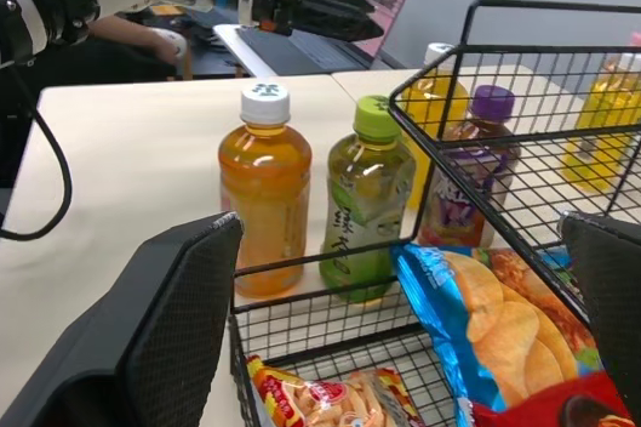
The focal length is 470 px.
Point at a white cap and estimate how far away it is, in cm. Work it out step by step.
Position in the image: (264, 101)
Edges: (241, 103), (288, 103)
Size in pixels = 288 - 241 = 47 px
Physical size ~ 2.8 cm
Distance = focal length * physical size / size in pixels = 470 * 2.8 / 47 = 28.0 cm
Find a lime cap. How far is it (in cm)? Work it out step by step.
Position in the image: (375, 125)
Edges: (376, 95), (376, 140)
Size in pixels = 140 - 95 = 45 px
Physical size ~ 2.9 cm
Distance = focal length * physical size / size in pixels = 470 * 2.9 / 45 = 30.3 cm
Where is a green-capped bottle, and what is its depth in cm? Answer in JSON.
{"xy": [370, 163], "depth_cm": 30.0}
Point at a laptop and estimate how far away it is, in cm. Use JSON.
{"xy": [299, 53], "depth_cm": 113.5}
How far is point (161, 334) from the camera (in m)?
0.063
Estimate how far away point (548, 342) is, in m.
0.241
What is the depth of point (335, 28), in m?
0.375
